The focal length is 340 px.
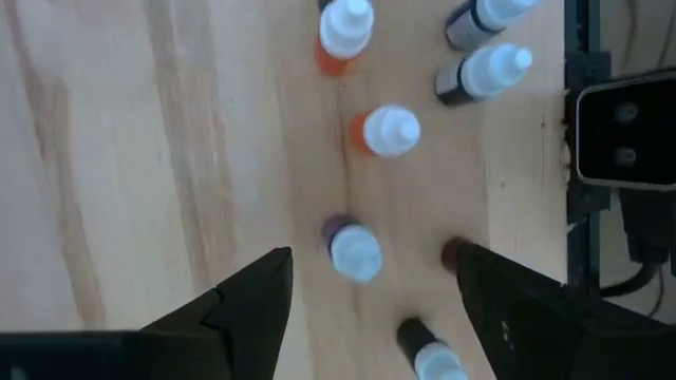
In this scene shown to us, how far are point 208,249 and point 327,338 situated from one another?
6.9 centimetres

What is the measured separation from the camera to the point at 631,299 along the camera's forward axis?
0.605ft

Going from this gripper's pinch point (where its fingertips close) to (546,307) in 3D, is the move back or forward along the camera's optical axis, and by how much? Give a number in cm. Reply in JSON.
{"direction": "back", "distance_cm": 4.5}

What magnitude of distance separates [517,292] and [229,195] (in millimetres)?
113

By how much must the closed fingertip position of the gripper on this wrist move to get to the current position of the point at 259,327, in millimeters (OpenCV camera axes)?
(-28, 10, -35)

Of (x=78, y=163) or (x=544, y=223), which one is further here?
(x=544, y=223)

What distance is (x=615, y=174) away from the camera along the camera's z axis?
0.14 meters

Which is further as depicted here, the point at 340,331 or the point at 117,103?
the point at 340,331

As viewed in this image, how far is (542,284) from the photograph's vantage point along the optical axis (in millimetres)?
74

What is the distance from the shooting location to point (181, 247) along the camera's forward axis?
0.14 metres

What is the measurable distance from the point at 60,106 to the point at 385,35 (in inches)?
5.25

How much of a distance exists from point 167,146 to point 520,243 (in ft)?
0.56

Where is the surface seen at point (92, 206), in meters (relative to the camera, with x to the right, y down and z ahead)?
(-0.100, 0.005, 0.137)

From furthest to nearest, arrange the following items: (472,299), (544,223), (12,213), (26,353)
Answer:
(544,223) > (12,213) > (472,299) > (26,353)

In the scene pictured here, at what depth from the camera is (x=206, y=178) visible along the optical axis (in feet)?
0.47

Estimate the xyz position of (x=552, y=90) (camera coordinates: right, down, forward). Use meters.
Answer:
(0.102, -0.050, 0.164)

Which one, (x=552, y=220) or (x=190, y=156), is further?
(x=552, y=220)

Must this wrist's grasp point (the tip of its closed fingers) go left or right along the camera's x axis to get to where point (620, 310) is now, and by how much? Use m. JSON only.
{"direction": "right", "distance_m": 0.042}

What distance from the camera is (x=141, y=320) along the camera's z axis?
14.5 cm

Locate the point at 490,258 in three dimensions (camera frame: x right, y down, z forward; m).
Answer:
(0.040, 0.017, 0.091)

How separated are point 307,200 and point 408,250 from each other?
0.05m

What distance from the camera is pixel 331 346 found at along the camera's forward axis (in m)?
0.16

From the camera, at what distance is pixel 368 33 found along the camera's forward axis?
0.11 meters

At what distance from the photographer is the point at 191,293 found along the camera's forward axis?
14.8 centimetres

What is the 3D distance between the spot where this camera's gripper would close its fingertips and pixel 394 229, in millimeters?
52

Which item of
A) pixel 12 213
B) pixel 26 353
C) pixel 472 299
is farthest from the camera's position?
pixel 12 213

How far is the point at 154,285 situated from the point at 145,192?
4.0 cm
